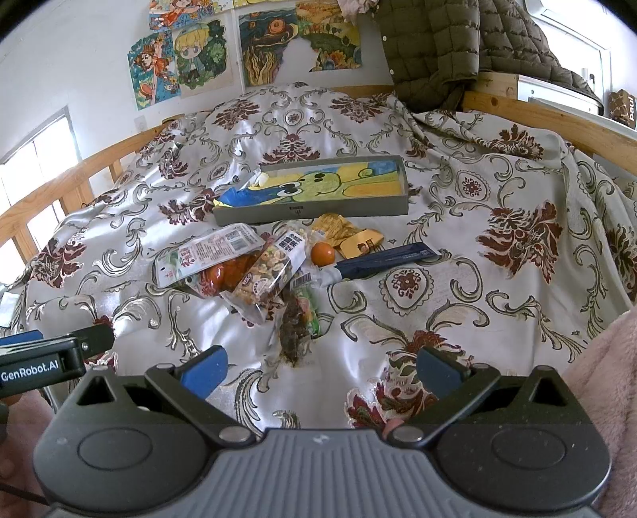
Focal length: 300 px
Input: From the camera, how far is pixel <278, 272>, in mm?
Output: Estimated at 345 mm.
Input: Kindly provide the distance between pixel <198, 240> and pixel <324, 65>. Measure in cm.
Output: It comes to 111.0 cm.
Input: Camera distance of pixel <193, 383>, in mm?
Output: That's 91 mm.
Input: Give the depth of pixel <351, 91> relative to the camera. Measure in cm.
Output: Around 110.4 cm.
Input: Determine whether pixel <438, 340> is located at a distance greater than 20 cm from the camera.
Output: yes
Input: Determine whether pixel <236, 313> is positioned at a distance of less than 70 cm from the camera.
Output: yes
